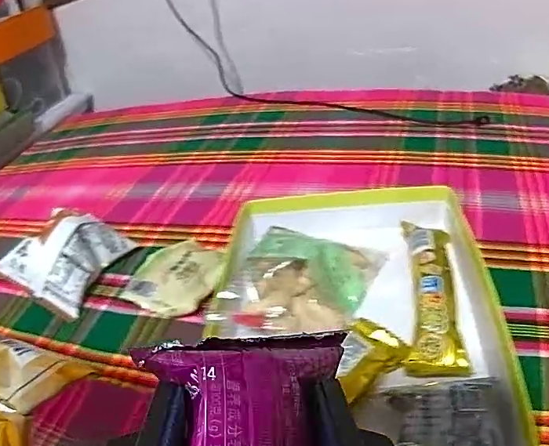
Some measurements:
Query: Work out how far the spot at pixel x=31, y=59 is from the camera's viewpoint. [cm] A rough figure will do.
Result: about 83 cm
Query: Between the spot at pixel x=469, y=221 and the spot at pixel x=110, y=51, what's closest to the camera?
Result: the spot at pixel x=469, y=221
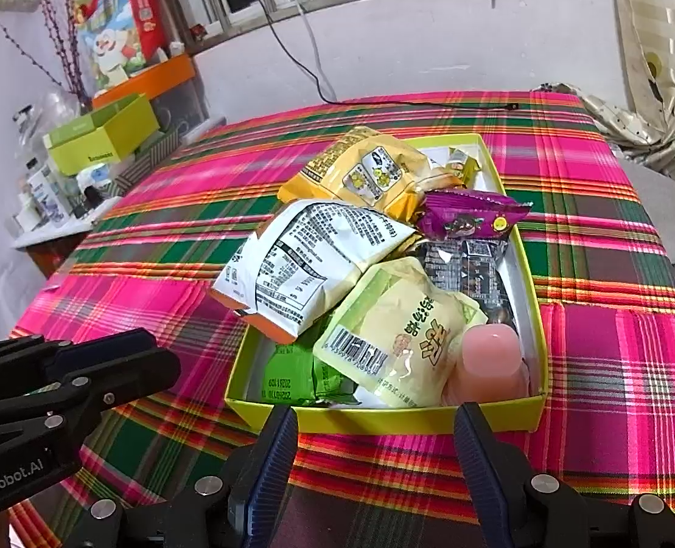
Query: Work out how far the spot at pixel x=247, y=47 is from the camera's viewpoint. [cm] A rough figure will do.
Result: about 80 cm
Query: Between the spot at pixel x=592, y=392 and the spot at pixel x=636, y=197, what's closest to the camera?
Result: the spot at pixel x=592, y=392
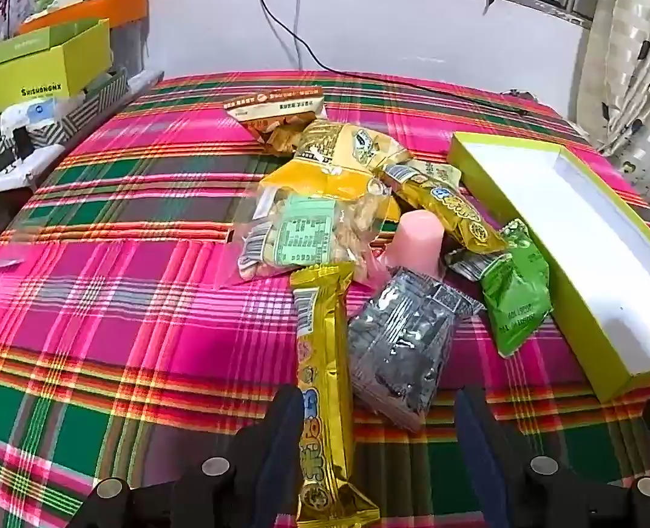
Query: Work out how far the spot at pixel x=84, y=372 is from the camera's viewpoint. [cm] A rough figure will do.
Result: about 18 cm
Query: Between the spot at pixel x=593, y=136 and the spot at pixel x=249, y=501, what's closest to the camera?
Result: the spot at pixel x=249, y=501
